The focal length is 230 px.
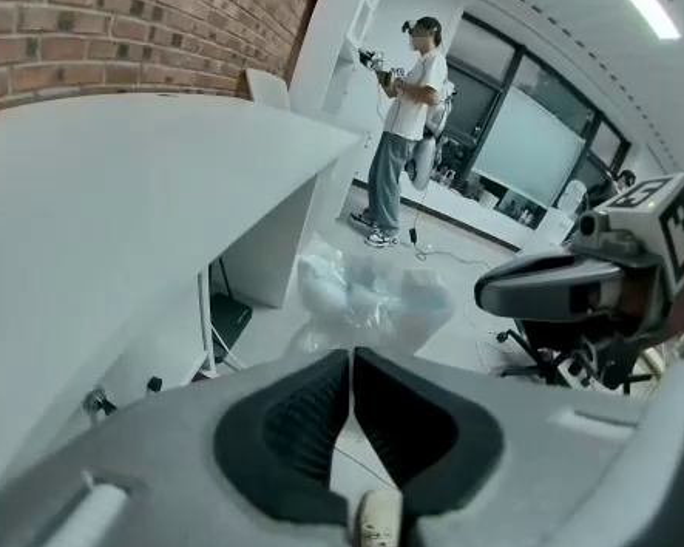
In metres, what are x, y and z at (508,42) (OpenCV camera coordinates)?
(2.206, -2.987, 1.746)

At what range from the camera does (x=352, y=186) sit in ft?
9.228

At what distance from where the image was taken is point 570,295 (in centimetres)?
11.0

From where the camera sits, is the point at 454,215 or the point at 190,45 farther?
the point at 454,215

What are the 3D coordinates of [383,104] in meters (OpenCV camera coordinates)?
(0.452, -1.873, 2.167)

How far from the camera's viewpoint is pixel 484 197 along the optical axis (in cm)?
298.3

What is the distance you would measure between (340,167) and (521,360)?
1.729 meters

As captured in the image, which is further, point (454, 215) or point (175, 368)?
point (454, 215)

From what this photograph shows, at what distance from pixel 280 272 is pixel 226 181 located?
2.372 feet

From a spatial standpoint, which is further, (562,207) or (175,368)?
(562,207)

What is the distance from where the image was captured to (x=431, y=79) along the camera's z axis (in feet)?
3.439

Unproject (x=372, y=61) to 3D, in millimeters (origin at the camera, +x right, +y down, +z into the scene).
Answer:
(200, -1466, 1223)

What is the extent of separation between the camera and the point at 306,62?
1088 millimetres

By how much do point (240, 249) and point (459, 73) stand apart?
132.29 inches

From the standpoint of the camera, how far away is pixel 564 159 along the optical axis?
8.376 feet

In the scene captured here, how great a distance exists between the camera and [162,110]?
1.089ft

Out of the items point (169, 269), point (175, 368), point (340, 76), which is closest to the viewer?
point (169, 269)

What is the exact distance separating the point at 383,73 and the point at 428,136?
0.534 meters

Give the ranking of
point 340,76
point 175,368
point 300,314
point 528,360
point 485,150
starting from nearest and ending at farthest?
point 175,368, point 300,314, point 528,360, point 340,76, point 485,150

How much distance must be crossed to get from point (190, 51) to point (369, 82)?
87.04 inches

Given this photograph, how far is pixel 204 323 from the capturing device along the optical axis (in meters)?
0.294

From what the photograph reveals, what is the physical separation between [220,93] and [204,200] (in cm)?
100.5

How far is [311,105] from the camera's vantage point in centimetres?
125.1
